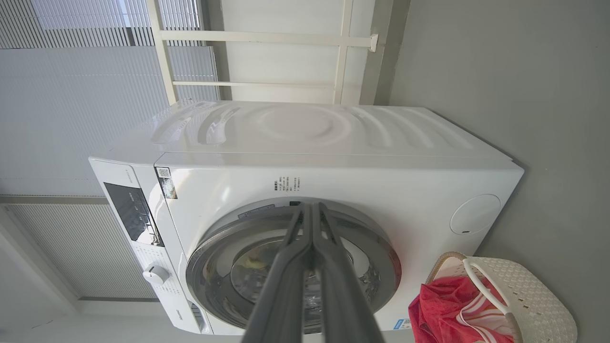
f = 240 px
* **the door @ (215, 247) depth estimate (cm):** 41.8
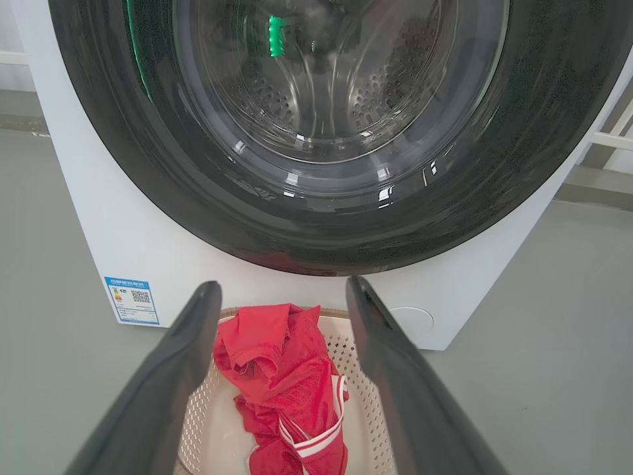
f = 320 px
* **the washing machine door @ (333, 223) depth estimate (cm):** 36.3
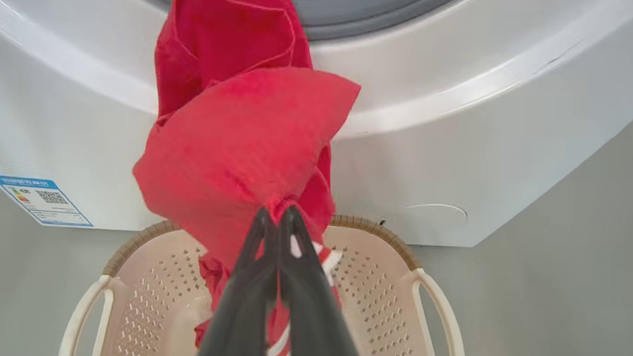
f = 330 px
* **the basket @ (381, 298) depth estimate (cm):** 35.1
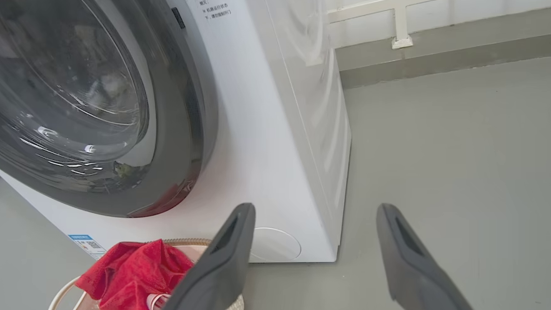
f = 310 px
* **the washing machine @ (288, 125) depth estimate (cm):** 35.5
